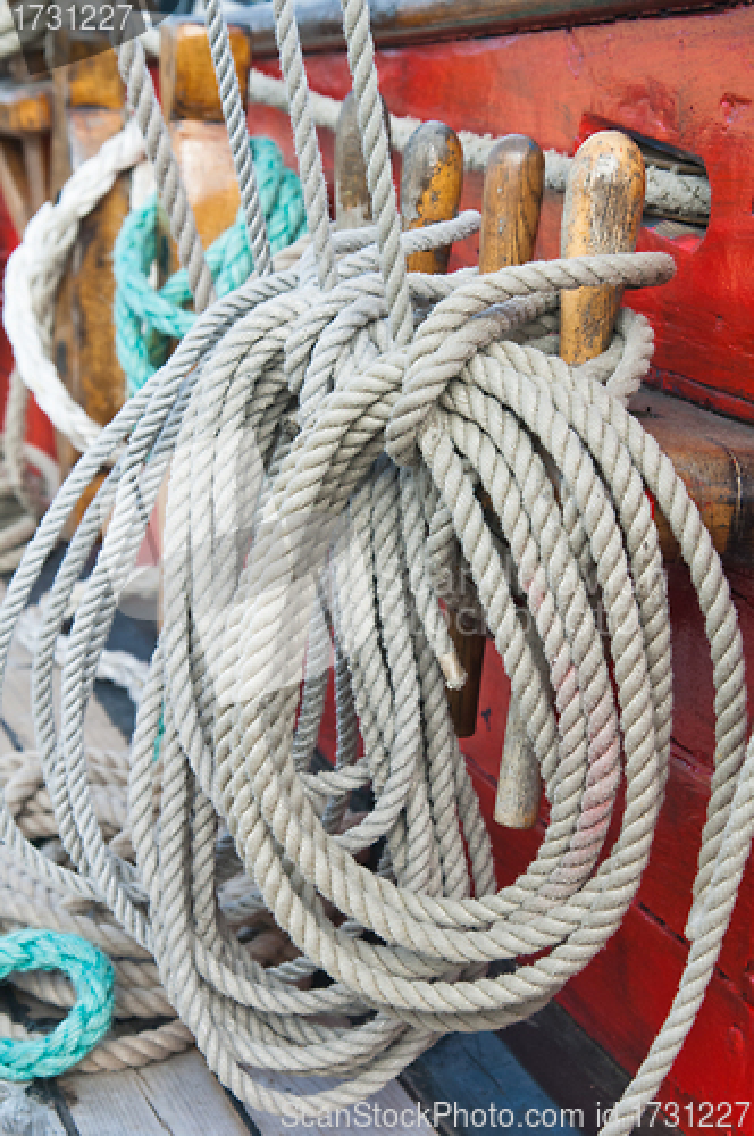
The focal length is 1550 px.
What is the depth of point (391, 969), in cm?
92.6
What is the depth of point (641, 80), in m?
1.010
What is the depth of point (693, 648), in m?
1.002
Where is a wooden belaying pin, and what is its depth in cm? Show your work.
Position in the image: (503, 251)
Opposite edges: (509, 135), (509, 823)
Span in pixels = 823 − 135 = 688 px
Physical span ≈ 41.0 cm
Distance = focal length × physical span ÷ span in pixels = 1550 × 41.0 ÷ 688 = 92.4 cm
